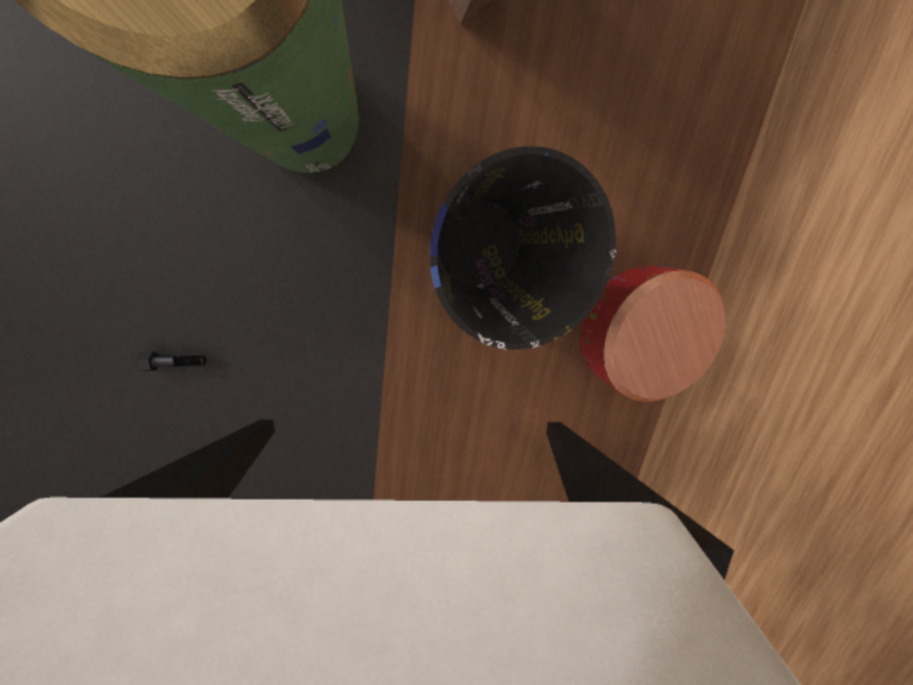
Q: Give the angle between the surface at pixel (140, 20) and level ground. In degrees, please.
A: around 0 deg
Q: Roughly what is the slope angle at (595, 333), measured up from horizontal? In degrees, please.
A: around 90 deg
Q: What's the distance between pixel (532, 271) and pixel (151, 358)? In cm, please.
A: around 20.6 centimeters
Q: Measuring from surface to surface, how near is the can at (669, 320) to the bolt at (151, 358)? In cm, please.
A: around 22.3 centimeters
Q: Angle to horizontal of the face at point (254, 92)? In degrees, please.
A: around 90 deg
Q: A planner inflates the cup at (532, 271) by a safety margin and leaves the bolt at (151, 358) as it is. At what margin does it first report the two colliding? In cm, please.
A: around 13.3 centimeters
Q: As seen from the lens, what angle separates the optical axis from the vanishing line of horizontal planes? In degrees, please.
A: around 68 deg
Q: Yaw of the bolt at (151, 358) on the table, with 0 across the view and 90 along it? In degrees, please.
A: around 4 deg
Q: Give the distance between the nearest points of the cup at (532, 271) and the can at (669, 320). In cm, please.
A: around 5.1 centimeters
